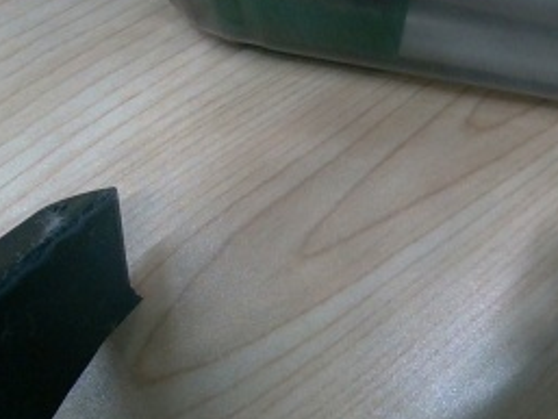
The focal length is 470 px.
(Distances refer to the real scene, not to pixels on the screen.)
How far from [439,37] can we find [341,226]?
0.152 feet

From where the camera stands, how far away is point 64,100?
121mm

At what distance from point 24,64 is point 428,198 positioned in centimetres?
10.9

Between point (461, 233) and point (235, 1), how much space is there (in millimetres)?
72

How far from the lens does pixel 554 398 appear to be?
9.0cm

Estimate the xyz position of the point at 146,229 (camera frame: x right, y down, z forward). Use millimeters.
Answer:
(-29, 4, 107)

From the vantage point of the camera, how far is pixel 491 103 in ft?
0.378

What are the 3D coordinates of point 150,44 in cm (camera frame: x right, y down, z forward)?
(-3.4, -4.4, 12.7)

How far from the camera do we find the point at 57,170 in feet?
0.373

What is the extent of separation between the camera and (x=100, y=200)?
0.259 feet

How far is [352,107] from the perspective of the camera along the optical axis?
0.117 m

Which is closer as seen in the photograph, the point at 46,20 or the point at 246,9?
the point at 246,9

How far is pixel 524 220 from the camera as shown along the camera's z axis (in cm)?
10.3

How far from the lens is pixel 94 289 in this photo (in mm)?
77

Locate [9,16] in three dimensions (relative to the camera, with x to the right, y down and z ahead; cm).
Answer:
(-7.4, -5.3, 13.3)

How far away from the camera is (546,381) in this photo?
0.091 metres

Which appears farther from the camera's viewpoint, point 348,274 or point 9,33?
point 9,33

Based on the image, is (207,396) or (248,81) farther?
(248,81)

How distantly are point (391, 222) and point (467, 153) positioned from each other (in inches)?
1.05

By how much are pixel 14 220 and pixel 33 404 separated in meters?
0.056

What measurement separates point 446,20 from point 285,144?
45 mm
